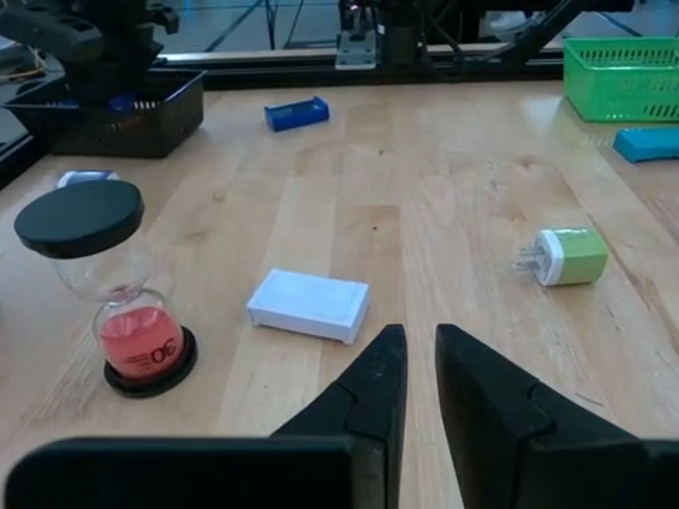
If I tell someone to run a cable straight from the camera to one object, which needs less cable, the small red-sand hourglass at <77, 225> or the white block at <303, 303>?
The small red-sand hourglass
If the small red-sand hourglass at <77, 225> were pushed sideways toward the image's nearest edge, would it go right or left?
Left
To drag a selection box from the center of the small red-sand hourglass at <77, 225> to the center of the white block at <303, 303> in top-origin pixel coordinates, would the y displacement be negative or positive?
Positive
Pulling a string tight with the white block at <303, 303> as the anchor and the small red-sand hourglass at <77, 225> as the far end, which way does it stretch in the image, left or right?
Left
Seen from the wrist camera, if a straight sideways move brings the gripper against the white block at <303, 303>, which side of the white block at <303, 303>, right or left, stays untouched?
Left
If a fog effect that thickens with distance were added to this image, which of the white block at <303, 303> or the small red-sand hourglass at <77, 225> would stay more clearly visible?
The small red-sand hourglass
